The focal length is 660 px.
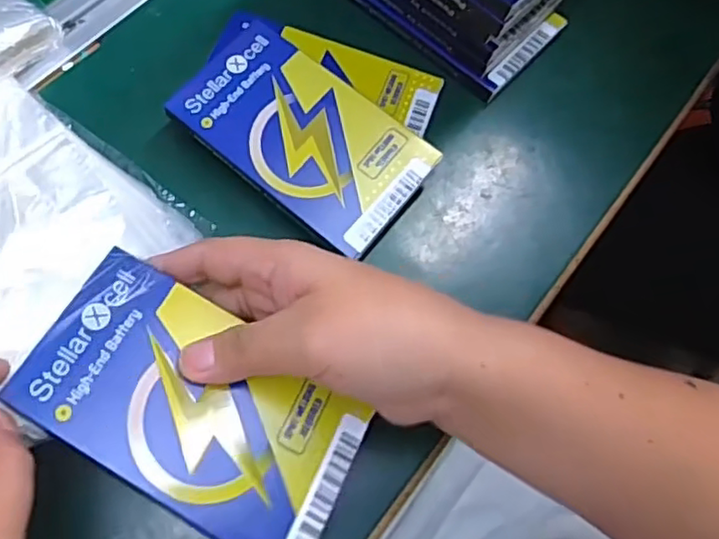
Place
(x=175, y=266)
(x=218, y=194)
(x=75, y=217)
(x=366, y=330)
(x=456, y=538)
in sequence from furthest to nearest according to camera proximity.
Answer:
(x=456, y=538), (x=218, y=194), (x=75, y=217), (x=175, y=266), (x=366, y=330)

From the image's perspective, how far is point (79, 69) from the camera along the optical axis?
1.206 feet

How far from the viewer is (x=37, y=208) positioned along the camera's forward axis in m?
0.321

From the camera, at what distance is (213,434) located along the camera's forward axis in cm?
26.8

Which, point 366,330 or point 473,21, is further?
point 473,21

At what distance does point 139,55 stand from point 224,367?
0.724ft

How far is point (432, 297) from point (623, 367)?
0.090m

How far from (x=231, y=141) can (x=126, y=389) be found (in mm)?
141

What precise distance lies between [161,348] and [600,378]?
0.582 feet

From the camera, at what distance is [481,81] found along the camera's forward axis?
389 mm

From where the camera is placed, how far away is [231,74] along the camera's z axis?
34.8 centimetres

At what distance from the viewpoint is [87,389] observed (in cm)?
25.9

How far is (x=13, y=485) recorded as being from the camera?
0.746ft

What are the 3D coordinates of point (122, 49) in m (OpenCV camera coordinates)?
(-0.148, -0.136, 0.377)

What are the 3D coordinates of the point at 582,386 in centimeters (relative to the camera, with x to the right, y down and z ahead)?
(8.2, 4.2, 27.3)

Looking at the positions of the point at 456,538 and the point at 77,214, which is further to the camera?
the point at 456,538

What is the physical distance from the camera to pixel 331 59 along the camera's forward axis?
37.9cm

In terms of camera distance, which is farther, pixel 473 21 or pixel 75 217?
pixel 473 21

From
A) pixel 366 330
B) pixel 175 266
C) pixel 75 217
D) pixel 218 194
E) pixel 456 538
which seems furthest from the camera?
pixel 456 538

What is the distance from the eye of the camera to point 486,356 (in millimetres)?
259

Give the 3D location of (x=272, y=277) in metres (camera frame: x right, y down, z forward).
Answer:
(-0.037, 0.002, 0.266)

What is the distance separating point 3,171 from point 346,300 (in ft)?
0.673

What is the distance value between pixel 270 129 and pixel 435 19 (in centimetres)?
12.3
